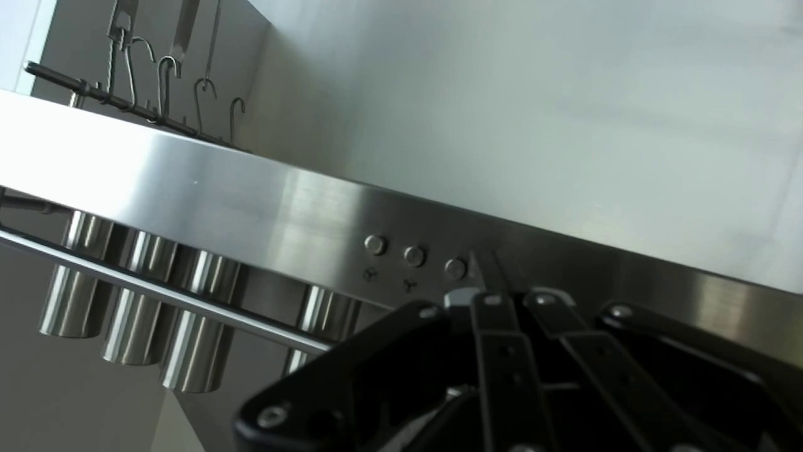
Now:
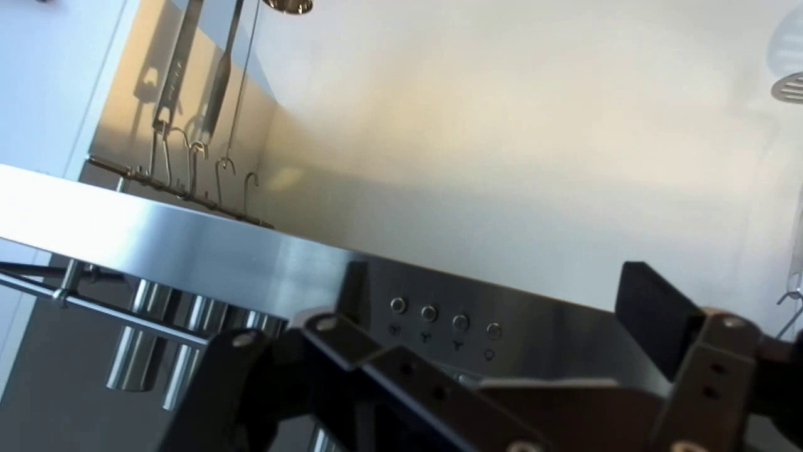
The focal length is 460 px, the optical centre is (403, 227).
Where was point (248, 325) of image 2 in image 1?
[200, 267]
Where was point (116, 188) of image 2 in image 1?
[69, 105]
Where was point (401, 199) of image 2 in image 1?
[403, 130]
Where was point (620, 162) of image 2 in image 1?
[653, 89]
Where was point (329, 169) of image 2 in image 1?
[325, 95]
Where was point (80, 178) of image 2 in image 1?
[32, 93]
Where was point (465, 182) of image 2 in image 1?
[476, 112]
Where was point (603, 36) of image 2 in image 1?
out of view
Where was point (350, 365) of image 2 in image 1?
on the gripper
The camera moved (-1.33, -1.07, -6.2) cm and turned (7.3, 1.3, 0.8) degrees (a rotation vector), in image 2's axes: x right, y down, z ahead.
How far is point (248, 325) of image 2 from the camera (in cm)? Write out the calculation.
Match in image 1: (200, 267)
Lens distortion: small
Without the rotation = (200, 267) rotated by (-7.3, -1.3, -0.8) degrees = (184, 331)
Disparity in x = 184 - 248 = -64 px
Pixels from centre = 184 - 403 = -219 px
Depth = (focal length * move right - pixels from centre * move ahead) / disparity = (460 * (-1.33) - (-219) * (-6.2)) / (-64) = (-611.8 - 1357.8) / (-64) = -1969.6 / (-64) = 30.8 cm
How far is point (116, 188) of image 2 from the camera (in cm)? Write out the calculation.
Match in image 1: (69, 105)
Lens distortion: small
Without the rotation = (69, 105) rotated by (-7.3, -1.3, -0.8) degrees = (60, 169)
Disparity in x = 60 - 116 = -56 px
Pixels from centre = 60 - 403 = -343 px
Depth = (focal length * move right - pixels from centre * move ahead) / disparity = (460 * (-1.33) - (-343) * (-6.2)) / (-56) = (-611.8 - 2126.6) / (-56) = -2738.4 / (-56) = 48.9 cm
